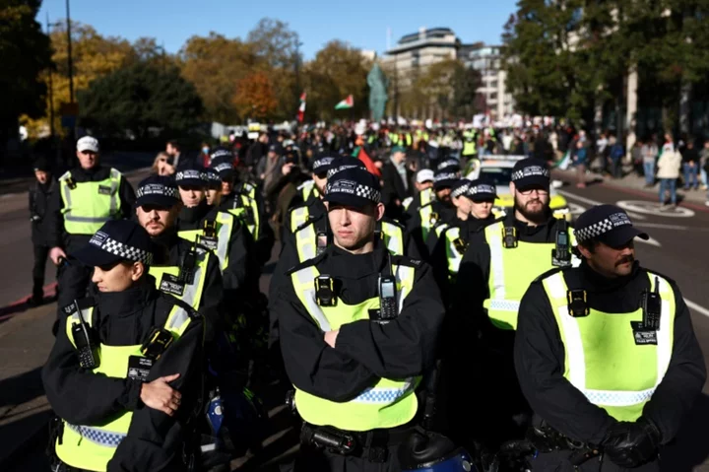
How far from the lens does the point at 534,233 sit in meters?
5.70

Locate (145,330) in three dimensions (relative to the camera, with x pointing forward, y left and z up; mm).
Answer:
(3824, 896, -405)

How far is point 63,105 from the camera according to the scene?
139 ft

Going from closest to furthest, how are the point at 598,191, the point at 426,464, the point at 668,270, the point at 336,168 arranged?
the point at 426,464, the point at 336,168, the point at 668,270, the point at 598,191

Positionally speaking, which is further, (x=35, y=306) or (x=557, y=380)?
(x=35, y=306)

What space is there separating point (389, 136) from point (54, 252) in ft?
119

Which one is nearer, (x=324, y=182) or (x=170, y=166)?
(x=324, y=182)

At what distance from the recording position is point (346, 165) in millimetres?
6715

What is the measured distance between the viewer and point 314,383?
12.2ft

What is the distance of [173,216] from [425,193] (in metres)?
4.94

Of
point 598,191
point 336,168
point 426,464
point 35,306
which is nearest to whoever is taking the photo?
point 426,464

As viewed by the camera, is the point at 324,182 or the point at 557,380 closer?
the point at 557,380

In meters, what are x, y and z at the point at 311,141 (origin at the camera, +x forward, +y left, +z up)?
(46.16, 2.21, 4.89)

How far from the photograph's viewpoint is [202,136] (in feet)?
249

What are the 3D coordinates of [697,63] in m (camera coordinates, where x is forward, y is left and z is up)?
(28.42, -10.92, 5.49)

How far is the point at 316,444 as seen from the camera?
3.80 meters

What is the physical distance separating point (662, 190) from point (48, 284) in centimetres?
1804

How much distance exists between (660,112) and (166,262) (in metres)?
43.3

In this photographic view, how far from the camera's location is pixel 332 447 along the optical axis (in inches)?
147

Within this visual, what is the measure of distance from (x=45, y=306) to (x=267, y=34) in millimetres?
68369

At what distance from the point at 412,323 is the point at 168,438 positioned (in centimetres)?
112

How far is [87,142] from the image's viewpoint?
334 inches

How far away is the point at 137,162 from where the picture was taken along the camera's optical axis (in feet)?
185
